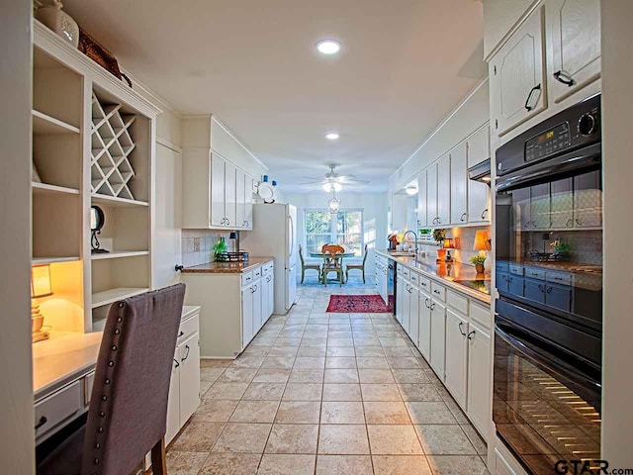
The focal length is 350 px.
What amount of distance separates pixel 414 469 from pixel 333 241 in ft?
27.2

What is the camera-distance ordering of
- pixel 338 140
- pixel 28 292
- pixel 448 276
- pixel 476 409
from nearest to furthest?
pixel 28 292, pixel 476 409, pixel 448 276, pixel 338 140

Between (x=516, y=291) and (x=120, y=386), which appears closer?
(x=120, y=386)

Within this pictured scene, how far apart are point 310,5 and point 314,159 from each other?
3.93m

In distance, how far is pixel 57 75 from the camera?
171 centimetres

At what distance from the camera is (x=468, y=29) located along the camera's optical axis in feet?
6.91

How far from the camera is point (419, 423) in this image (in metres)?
2.37

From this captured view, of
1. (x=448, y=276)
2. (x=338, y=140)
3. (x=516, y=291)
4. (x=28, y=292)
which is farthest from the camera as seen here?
(x=338, y=140)

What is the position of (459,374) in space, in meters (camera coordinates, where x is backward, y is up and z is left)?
(-2.43, -0.94, -0.98)

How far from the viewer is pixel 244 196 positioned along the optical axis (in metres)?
5.10

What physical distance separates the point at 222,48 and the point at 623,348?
8.26 feet

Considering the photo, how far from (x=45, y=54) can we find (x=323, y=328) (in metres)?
4.06

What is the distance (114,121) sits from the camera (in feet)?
7.12

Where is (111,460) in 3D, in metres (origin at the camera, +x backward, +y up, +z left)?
(-1.17, -0.74, 0.68)

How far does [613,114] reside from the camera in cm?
87

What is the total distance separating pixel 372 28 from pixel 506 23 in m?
0.76

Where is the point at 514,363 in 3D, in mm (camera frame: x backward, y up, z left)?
(-1594, -569, -895)

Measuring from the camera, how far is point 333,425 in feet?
7.71

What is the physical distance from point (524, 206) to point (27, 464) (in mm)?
1817

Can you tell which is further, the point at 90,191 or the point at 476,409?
the point at 476,409

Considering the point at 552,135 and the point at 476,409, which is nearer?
the point at 552,135

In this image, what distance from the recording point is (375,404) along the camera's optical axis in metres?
2.64

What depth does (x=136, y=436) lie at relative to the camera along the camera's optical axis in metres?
1.32
